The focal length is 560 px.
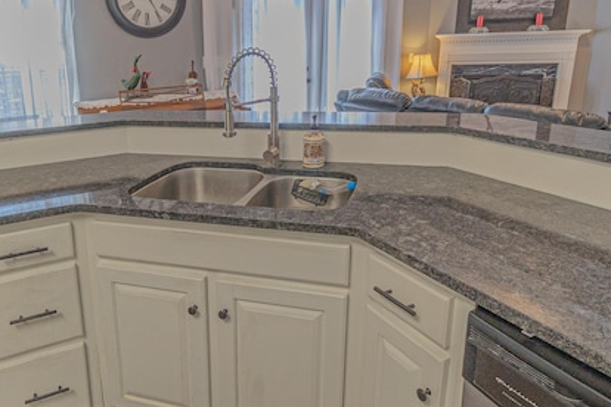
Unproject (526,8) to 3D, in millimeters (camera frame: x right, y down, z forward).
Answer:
(2491, -2196, 6371)

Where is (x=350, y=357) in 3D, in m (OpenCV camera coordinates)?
(0.14, 0.47, 1.69)

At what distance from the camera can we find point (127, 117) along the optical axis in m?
2.54

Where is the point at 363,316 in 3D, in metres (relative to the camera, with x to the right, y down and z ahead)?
(0.17, 0.33, 1.63)

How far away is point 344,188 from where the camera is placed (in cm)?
208

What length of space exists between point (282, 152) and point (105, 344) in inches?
40.0

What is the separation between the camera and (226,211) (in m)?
1.75

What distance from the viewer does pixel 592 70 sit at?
6067 millimetres

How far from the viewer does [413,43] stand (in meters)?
6.90

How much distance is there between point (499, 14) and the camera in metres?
6.51

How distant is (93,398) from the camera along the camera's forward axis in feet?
6.82

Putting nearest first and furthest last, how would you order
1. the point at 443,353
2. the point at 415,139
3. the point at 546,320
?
the point at 546,320 < the point at 443,353 < the point at 415,139

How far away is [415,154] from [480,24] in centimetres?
492

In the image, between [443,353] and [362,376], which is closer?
[443,353]

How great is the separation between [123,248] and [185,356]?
414 mm

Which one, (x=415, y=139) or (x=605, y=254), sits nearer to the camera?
(x=605, y=254)

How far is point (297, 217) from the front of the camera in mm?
1661

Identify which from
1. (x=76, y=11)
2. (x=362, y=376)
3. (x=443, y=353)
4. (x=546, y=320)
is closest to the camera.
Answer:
(x=546, y=320)

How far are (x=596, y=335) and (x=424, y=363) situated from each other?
0.51 m

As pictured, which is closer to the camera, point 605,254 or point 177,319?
point 605,254

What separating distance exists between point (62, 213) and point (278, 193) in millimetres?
768

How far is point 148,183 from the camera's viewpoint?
2.14 m

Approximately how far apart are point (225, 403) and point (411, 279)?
0.89 meters
